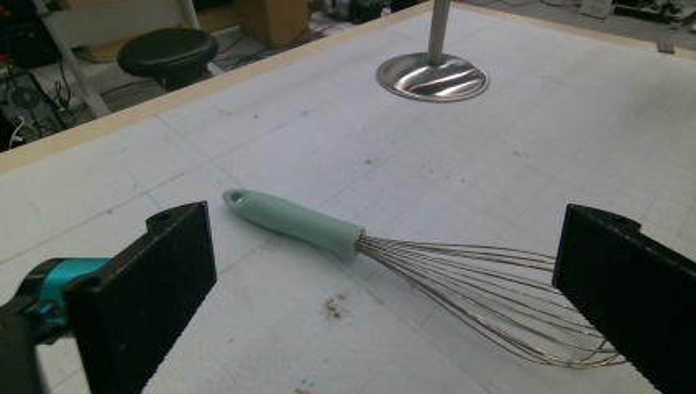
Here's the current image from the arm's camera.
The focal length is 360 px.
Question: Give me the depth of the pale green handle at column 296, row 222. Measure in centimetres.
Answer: 26.3 centimetres

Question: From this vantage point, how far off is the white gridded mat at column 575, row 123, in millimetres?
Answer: 390 millimetres

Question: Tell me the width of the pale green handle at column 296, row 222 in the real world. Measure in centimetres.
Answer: 2.5 centimetres

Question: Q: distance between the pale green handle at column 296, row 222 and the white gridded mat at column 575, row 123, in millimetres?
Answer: 331 millimetres

